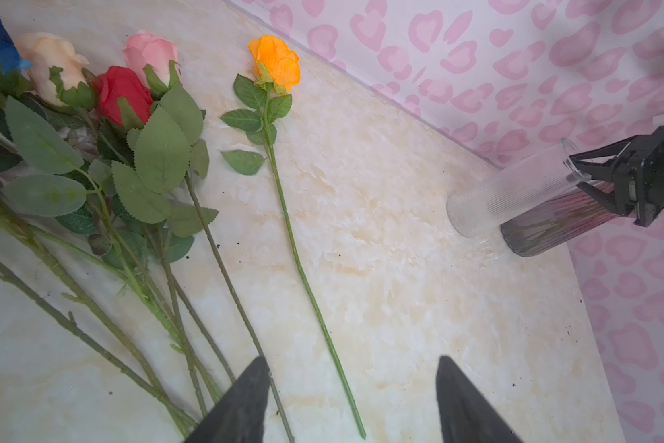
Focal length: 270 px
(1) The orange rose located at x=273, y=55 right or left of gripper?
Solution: Left.
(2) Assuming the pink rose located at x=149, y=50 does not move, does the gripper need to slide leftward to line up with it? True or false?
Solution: True.
